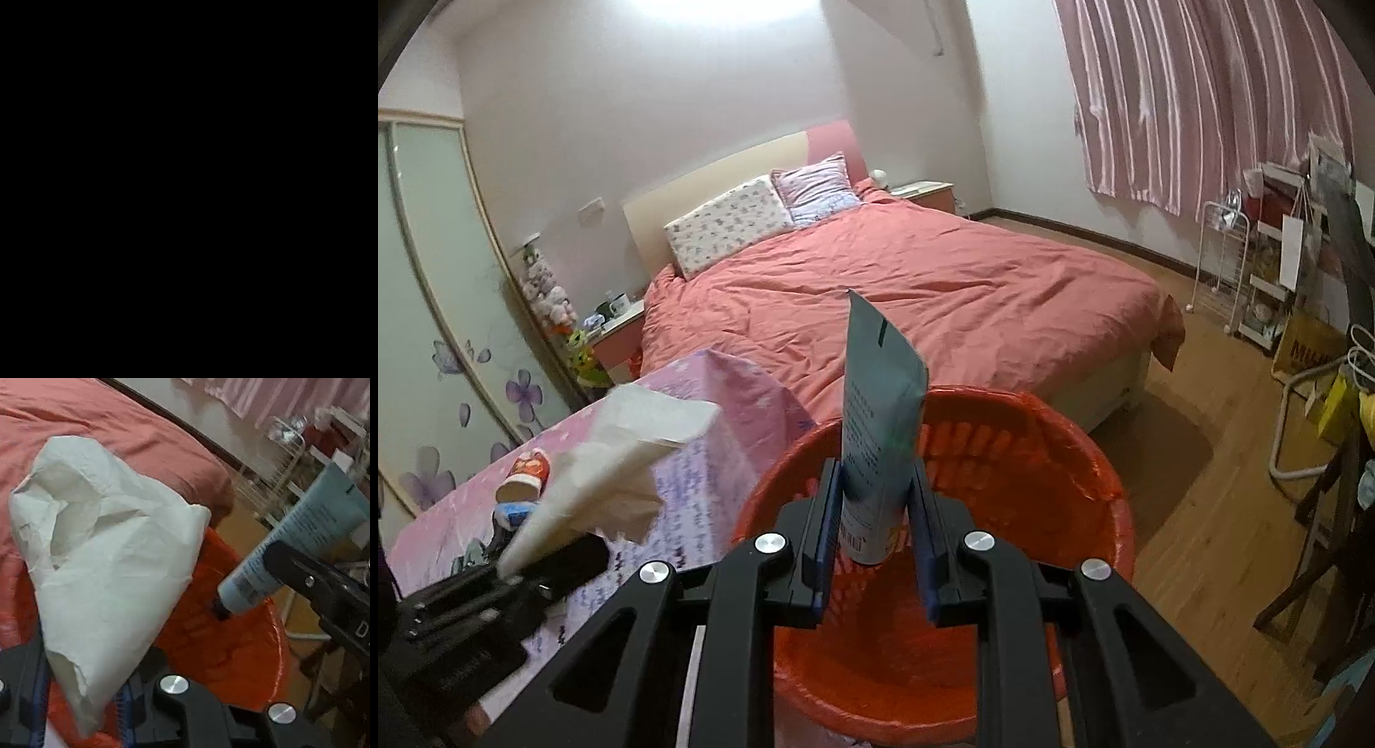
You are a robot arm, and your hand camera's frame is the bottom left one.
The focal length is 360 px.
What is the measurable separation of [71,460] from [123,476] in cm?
1.8

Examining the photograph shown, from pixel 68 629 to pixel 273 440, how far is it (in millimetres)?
2201

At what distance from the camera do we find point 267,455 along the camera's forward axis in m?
2.261

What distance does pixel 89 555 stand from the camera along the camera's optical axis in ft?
0.308

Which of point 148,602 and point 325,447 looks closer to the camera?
point 148,602

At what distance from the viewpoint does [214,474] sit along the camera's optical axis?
3.876ft

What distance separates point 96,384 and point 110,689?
1.474m

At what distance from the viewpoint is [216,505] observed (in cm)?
126.5

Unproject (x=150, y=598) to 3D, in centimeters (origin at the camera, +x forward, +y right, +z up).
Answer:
(9.2, -0.9, -0.9)

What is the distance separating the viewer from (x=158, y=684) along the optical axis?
0.081m

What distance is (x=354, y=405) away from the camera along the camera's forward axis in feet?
6.076

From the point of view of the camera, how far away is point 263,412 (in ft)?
7.024

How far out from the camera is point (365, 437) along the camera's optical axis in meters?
1.624

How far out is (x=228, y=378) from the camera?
2203mm

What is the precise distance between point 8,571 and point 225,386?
236.2cm

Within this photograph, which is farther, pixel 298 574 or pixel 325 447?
pixel 325 447

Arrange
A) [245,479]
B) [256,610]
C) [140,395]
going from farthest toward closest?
[140,395]
[245,479]
[256,610]

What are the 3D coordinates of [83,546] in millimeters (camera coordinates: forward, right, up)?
(95, -28, 5)

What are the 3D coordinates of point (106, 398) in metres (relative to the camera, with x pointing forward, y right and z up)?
(1.210, -0.272, 0.615)

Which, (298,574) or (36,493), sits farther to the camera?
(298,574)

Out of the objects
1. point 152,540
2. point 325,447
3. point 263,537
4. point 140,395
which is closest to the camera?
point 152,540

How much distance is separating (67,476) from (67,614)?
0.046 m

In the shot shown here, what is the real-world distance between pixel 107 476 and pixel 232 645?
32.3cm
